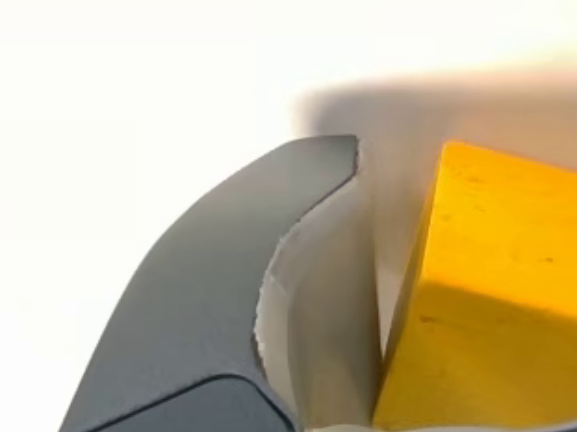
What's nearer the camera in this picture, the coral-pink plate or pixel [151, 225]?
I don't see the coral-pink plate anywhere in the frame.
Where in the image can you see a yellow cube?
[535, 288]
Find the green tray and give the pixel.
I can't tell, because I don't see any green tray.
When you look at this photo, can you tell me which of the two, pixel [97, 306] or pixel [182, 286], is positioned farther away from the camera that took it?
pixel [97, 306]
